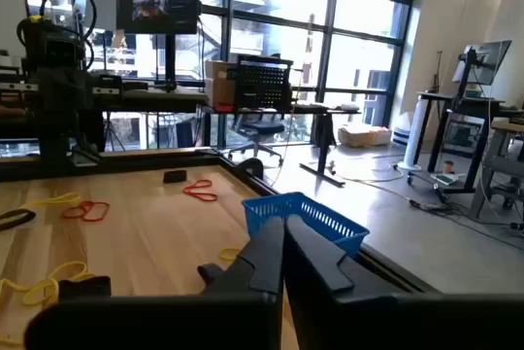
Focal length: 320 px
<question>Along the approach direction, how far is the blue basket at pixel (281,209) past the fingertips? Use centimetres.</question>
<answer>35.5 cm</answer>
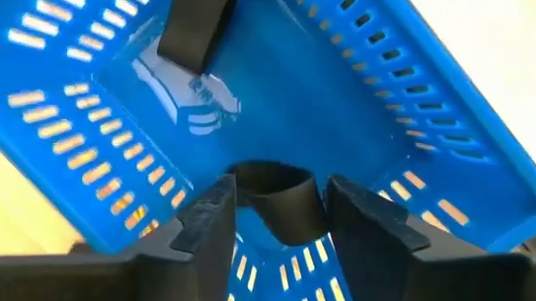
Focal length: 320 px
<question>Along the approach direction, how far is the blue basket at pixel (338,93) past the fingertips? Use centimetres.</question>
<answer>3.9 cm</answer>
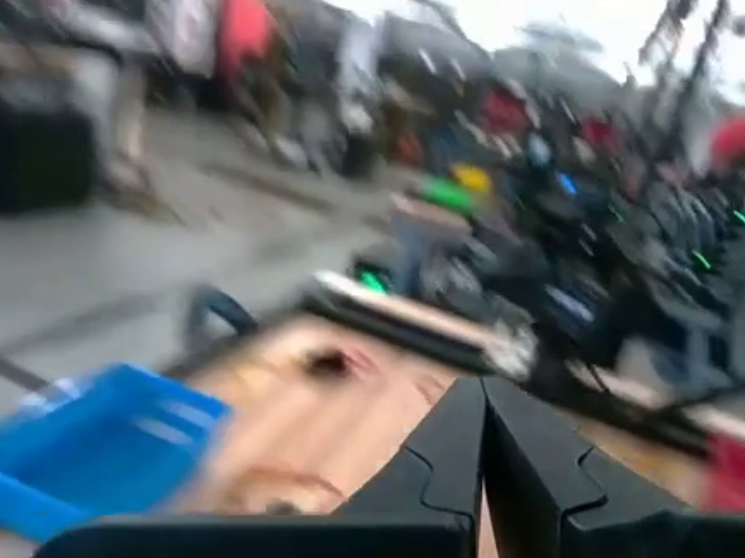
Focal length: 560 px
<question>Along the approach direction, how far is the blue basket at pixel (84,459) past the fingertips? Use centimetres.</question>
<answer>27.1 cm</answer>
